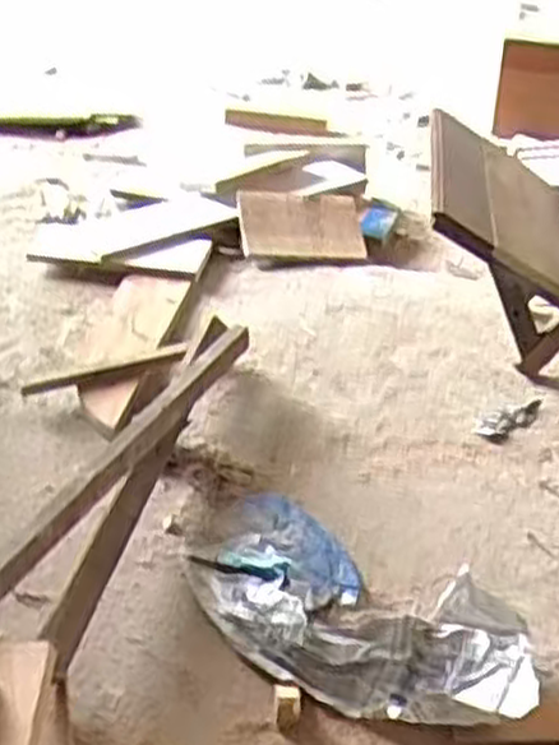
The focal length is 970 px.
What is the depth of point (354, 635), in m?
0.90
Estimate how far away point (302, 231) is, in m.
1.58
